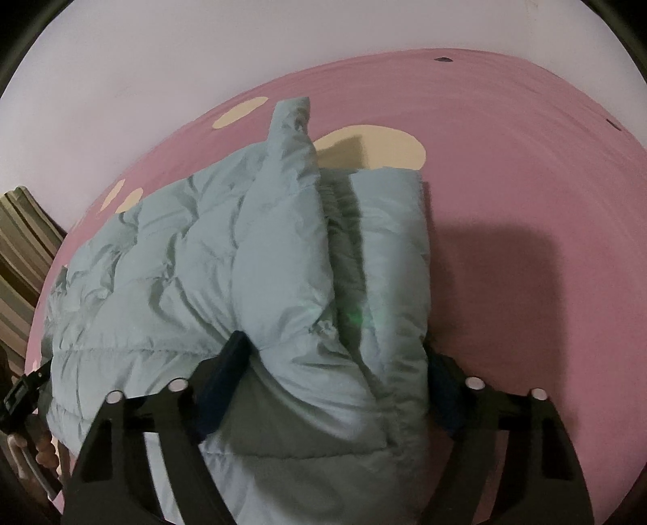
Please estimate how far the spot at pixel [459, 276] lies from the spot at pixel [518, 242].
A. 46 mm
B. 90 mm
A
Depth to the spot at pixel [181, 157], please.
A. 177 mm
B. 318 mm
B
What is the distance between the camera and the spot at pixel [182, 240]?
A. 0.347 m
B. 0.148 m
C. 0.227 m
B
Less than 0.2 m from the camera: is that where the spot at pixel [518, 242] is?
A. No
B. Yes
B
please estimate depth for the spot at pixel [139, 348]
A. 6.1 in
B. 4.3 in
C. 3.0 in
B
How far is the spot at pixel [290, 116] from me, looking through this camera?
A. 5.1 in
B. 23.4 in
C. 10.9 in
A
